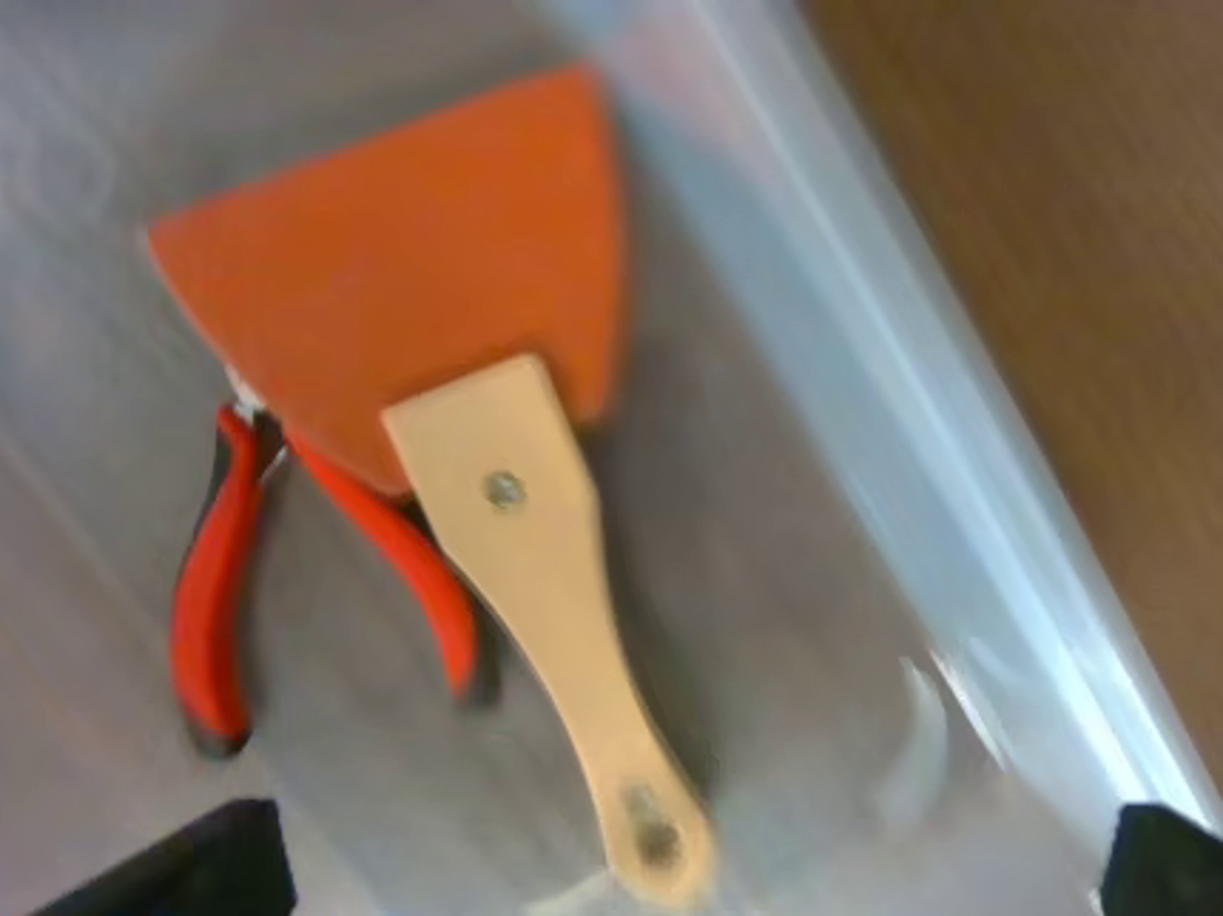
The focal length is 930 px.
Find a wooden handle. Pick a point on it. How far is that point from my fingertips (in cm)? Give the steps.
Where the fingertips would meet: pixel (683, 847), depth ≈ 9.5 cm
Wooden handle: pixel (482, 436), depth ≈ 19.3 cm
Ahead = object depth - fingertip depth = 19.3 - 9.5 = 9.8 cm
Right of the fingertips ≈ -4.2 cm
Down from the fingertips ≈ -5.0 cm
Total distance = √(ahead² + right² + down²) = √(9.8² + (-4.2)² + (-5.0)²) = 11.8 cm
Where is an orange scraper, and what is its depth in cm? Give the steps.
Pixel: (399, 274)
Edges: (364, 139), (653, 900)
Size in the image = √((653 - 364)² + (900 - 139)²) = 814 px
Physical size ≈ 18.1 cm
Distance = focal length · physical size / size in the image = 930 · 18.1 / 814 = 20.7 cm
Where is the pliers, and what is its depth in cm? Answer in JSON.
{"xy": [254, 442], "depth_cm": 20.9}
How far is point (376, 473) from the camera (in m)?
0.193
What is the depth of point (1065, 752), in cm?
22.9
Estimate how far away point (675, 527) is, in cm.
21.9
